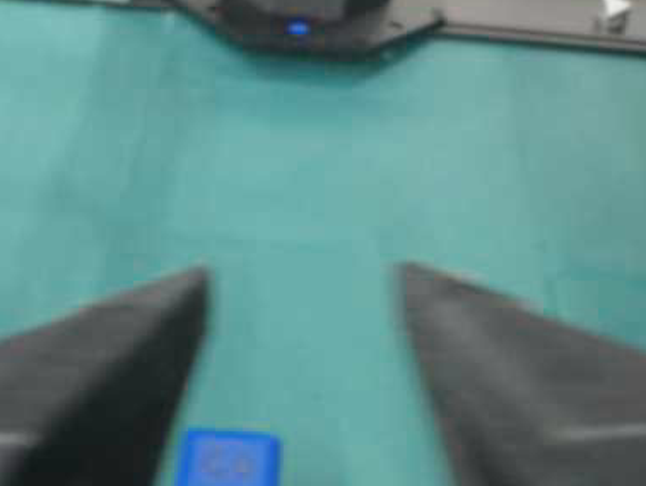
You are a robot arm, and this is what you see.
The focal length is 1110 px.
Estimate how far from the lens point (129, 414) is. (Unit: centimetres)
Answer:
12.2 centimetres
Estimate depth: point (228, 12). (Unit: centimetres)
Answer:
71.6 centimetres
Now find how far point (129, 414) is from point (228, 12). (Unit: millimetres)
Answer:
618 millimetres
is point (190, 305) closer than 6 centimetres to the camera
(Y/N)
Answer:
N
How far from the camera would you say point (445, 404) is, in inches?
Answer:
5.4 inches
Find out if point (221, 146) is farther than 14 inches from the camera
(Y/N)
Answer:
Y
